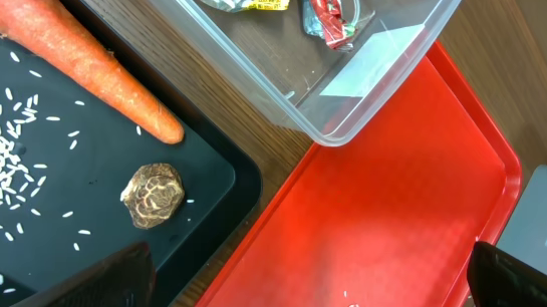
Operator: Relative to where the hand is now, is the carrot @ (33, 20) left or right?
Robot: left
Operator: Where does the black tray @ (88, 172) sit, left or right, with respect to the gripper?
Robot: left
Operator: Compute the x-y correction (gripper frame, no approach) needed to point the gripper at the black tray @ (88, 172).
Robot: left by 0.16 meters and down by 0.04 meters
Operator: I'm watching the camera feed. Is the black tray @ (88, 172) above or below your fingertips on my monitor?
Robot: above
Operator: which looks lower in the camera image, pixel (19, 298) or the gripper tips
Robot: pixel (19, 298)
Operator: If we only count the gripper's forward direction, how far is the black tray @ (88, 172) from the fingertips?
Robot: 0.12 meters
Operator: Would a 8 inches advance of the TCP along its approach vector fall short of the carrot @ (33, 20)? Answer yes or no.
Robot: no
